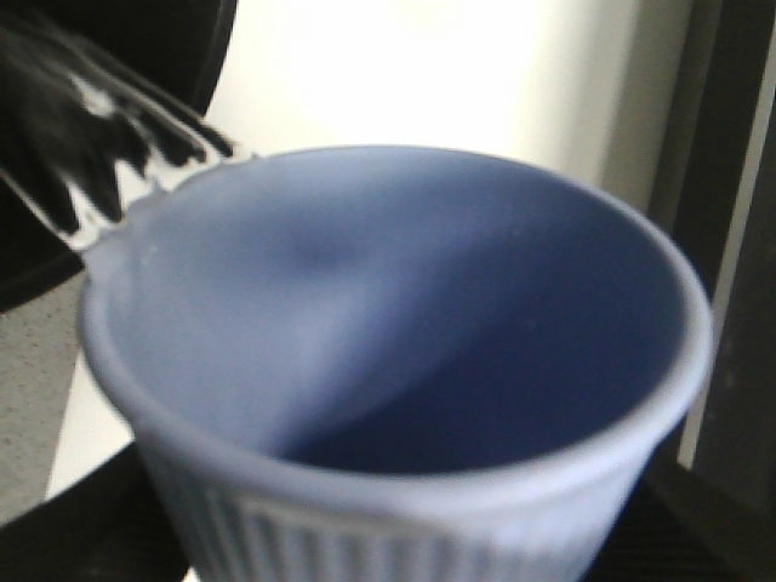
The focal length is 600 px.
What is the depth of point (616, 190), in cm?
32.4
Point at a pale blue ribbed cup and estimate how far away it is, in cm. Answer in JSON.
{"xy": [386, 364], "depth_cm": 13.5}
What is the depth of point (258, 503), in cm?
6.0
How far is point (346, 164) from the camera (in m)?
0.115
